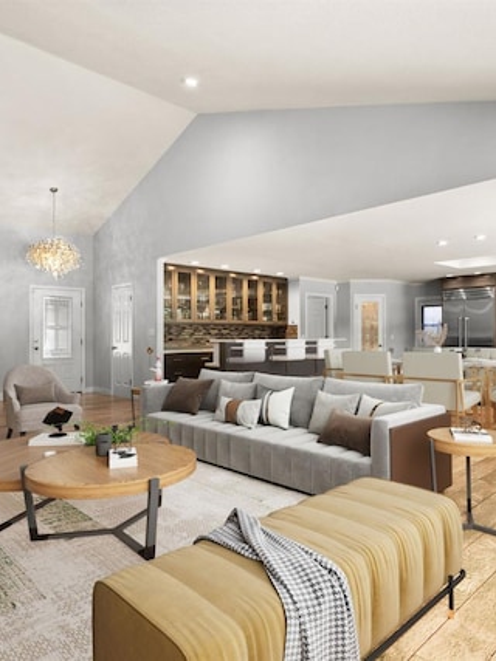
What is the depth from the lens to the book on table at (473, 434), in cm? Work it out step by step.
Edge pixels: (451, 434), (492, 437)
Physical size across the line of sight: about 25.0 cm
Size in the image = sqrt((492 - 451)^2 + (437 - 434)^2) = 41 px
Focal length: about 480 px
Depth = focal length * physical size / size in the image = 480 * 25.0 / 41 = 292.7 cm
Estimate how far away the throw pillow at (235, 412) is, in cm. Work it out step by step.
Edge pixels: (215, 412), (260, 412)
Physical size across the line of sight: about 39.2 cm
Size in the image = 260 - 215 = 45 px
Depth = focal length * physical size / size in the image = 480 * 39.2 / 45 = 418.1 cm
